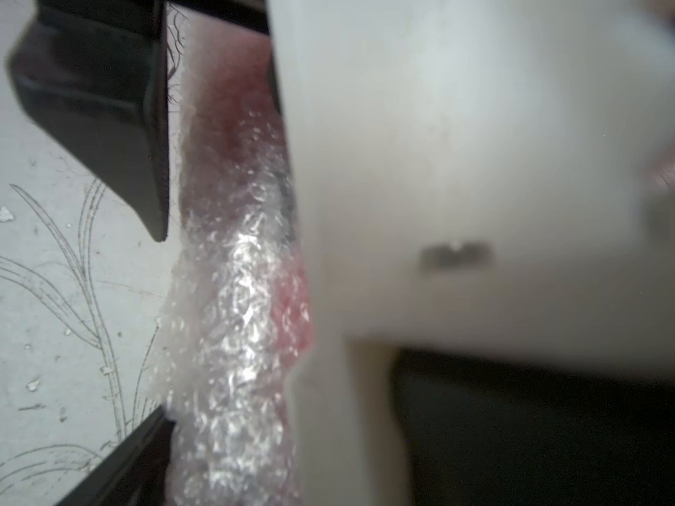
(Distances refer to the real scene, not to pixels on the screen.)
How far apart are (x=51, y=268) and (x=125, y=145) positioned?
94 mm

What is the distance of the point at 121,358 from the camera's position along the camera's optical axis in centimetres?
11.4

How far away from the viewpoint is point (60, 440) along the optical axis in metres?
0.10

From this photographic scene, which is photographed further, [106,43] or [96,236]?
[96,236]

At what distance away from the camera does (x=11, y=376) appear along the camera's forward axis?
0.10 m

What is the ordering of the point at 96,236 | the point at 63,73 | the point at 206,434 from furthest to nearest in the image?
1. the point at 96,236
2. the point at 206,434
3. the point at 63,73

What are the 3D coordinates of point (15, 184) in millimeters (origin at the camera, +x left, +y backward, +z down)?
(137, -112, -27)

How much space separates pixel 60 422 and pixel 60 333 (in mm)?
30

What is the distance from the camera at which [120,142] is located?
0.06m

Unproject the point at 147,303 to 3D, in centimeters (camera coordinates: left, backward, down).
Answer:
(8.2, -12.2, 2.0)

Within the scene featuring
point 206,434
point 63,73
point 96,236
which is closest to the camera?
point 63,73

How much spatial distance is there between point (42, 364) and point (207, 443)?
0.08m

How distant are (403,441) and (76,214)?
0.15m

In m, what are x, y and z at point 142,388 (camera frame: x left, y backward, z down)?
(0.079, -0.115, 0.051)

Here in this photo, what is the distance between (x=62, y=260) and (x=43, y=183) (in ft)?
0.11

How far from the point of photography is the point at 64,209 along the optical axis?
0.12 metres

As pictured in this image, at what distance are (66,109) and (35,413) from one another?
11.4cm

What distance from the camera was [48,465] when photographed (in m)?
0.10

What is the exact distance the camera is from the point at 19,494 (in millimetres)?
95

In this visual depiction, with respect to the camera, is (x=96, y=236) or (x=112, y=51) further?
(x=96, y=236)

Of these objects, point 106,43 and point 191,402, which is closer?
point 106,43

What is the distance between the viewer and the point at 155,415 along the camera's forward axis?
0.08m

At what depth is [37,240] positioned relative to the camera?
0.366 ft
